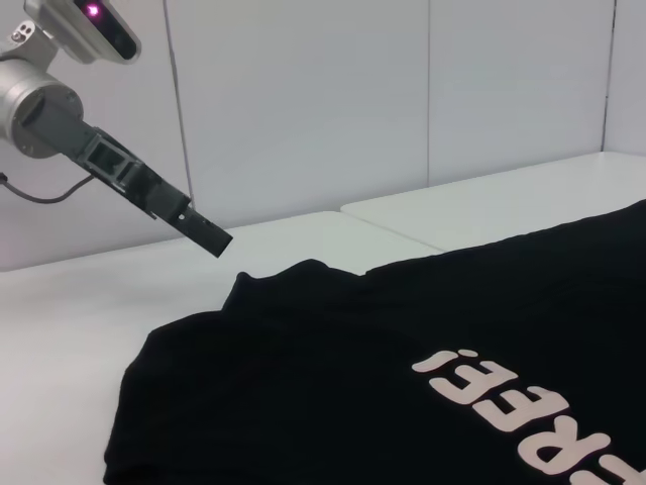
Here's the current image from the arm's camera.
Of pixel (449,328) and pixel (478,437), the shallower in depth is pixel (478,437).
Pixel (238,124) has a depth from the camera of 82 centimetres.
Going straight from pixel (406,79) to pixel (238,124) covers 27 centimetres.
The estimated depth of pixel (559,352) from the camera is 45 centimetres.
Pixel (406,79) has a depth from the camera of 92 centimetres.
In this image, pixel (524,172) is behind pixel (57,270) by roughly 35 centimetres.
